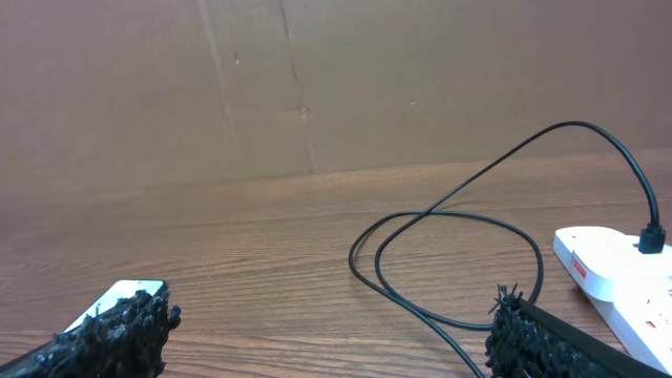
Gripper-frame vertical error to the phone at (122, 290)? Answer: 211 millimetres down
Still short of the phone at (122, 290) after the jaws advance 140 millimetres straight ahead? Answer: yes
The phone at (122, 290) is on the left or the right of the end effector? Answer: left
